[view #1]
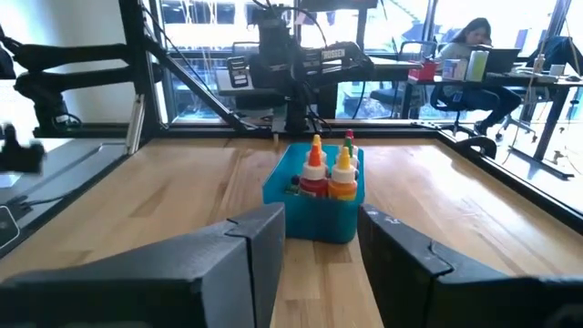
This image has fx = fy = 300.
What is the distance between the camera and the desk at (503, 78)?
Roughly 230.1cm
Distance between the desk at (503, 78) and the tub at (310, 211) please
Roughly 262.4cm
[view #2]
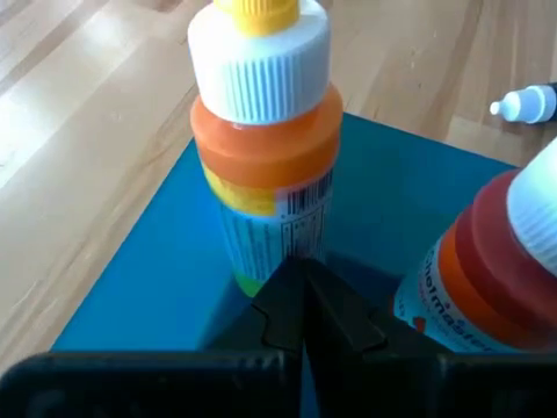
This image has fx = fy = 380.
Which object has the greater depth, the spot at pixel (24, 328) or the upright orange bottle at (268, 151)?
The spot at pixel (24, 328)
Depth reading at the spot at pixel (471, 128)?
Roughly 17.7cm
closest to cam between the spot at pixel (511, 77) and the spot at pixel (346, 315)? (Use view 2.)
The spot at pixel (346, 315)
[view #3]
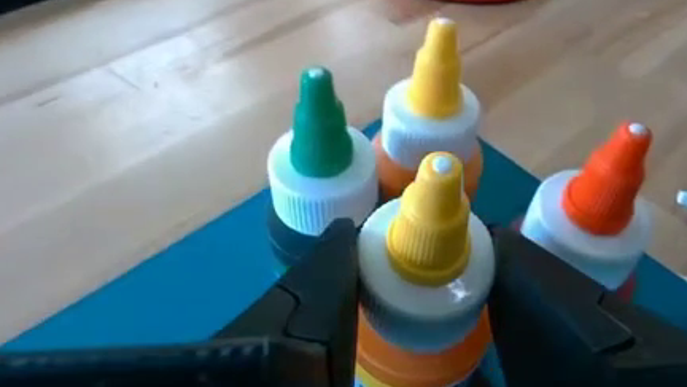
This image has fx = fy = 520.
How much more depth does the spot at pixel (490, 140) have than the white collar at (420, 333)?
Roughly 17.3cm
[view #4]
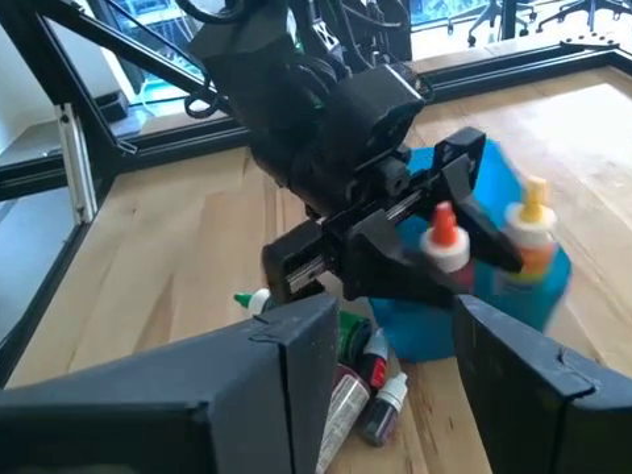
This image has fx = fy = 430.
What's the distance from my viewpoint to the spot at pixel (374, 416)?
Roughly 25.2cm
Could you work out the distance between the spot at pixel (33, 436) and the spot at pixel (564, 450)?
Roughly 6.2cm
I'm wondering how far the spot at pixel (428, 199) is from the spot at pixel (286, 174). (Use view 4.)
Roughly 9.9cm
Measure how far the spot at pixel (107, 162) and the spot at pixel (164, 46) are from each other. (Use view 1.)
Roughly 31.9cm
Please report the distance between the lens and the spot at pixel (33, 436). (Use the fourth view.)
Roughly 3.9cm
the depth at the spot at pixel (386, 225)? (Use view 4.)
Roughly 24.0cm
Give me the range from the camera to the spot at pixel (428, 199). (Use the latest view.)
Roughly 27.8cm
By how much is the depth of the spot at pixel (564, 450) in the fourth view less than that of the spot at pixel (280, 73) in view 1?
52.2cm
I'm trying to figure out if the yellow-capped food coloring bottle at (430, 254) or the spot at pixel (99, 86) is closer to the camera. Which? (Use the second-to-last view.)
The yellow-capped food coloring bottle at (430, 254)
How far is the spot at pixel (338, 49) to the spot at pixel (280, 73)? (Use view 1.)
Roughly 15.5cm
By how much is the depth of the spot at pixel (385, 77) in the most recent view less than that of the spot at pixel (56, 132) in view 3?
4.1cm
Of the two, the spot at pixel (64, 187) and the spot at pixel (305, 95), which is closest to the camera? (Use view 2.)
The spot at pixel (305, 95)
